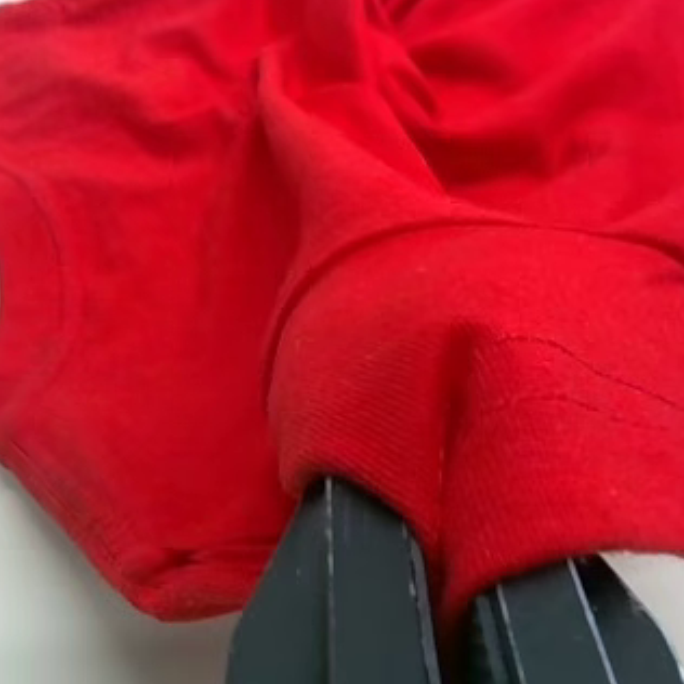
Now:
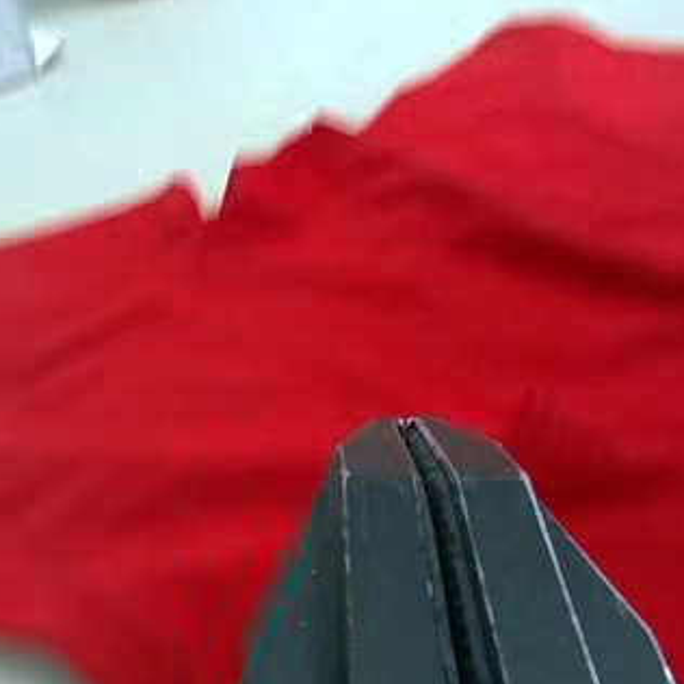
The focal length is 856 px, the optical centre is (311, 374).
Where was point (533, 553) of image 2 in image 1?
on the gripper
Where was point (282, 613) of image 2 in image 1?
on the gripper
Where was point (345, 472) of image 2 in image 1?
on the gripper
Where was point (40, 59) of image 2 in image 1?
out of view
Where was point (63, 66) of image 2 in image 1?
out of view
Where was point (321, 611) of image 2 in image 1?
on the gripper
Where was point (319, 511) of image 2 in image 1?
on the gripper
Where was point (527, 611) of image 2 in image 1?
on the gripper
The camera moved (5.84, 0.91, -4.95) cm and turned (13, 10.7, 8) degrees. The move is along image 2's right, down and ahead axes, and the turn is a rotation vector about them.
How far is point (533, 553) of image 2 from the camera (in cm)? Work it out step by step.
Match in image 1: it moves with the camera, so can't triangulate
Depth ≈ 6.8 cm
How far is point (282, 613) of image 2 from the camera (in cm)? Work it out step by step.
Match in image 1: it moves with the camera, so can't triangulate
Depth ≈ 6.3 cm
